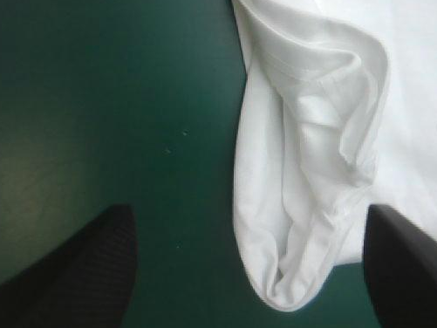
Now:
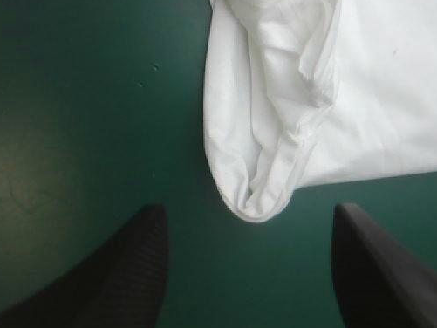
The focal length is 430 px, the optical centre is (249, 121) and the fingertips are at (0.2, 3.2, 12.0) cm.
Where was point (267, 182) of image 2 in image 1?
[299, 268]
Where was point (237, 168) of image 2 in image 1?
[267, 248]
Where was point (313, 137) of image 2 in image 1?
[350, 217]
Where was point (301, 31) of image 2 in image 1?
[343, 106]
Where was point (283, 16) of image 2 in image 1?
[325, 90]
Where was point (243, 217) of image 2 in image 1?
[272, 305]
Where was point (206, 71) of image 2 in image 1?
[238, 141]
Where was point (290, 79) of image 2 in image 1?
[328, 155]
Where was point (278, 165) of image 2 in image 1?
[312, 249]
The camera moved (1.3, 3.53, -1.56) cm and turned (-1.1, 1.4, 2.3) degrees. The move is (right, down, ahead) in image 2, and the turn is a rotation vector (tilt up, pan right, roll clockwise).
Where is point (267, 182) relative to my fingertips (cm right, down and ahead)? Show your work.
Same point in image 1: (299, 268)
Lens distortion: small
Corrected for the turn = (299, 268) rotated by (1.1, -1.4, -2.3) degrees = (294, 257)
Disparity in y = 257 − 182 = 75 px
Pixels from centre = 257 − 121 = 136 px
Depth = (focal length × move down − pixels from centre × move ahead) ÷ disparity = (430 × 3.53 − 136 × (-1.56)) ÷ 75 = (1517.9 − (-212.16)) ÷ 75 = 1730.06 ÷ 75 = 23.1 cm
Right of the camera = (x − centre x) × depth ÷ focal length = (267 − 249) × 23.1 ÷ 430 = 1.0 cm
Down from the camera = (y − centre y) × depth ÷ focal length = (182 − 121) × 23.1 ÷ 430 = 3.3 cm
From the fingertips = (right, down, depth) − fingertips = (1.0, 3.3, 23.1) − (0.2, 3.2, 12.0) = (0.8, 0.1, 11.1) cm
Between the fingers? no
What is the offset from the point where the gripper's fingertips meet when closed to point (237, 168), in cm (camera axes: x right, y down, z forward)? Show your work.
Same point in image 1: (267, 248)
Lens distortion: small
Corrected for the turn = (267, 248) rotated by (1.1, -1.4, -2.3) degrees = (261, 238)
Disparity in y = 238 − 168 = 70 px
Pixels from centre = 238 − 121 = 117 px
Depth = (focal length × move down − pixels from centre × move ahead) ÷ disparity = (430 × 3.53 − 117 × (-1.56)) ÷ 70 = (1517.9 − (-182.52)) ÷ 70 = 1700.42 ÷ 70 = 24.3 cm
Right of the camera = (x − centre x) × depth ÷ focal length = (237 − 249) × 24.3 ÷ 430 = -0.7 cm
Down from the camera = (y − centre y) × depth ÷ focal length = (168 − 121) × 24.3 ÷ 430 = 2.7 cm
From the fingertips = (right, down, depth) − fingertips = (-0.7, 2.7, 24.3) − (0.2, 3.2, 12.0) = (-0.9, -0.5, 12.3) cm
Between the fingers? no
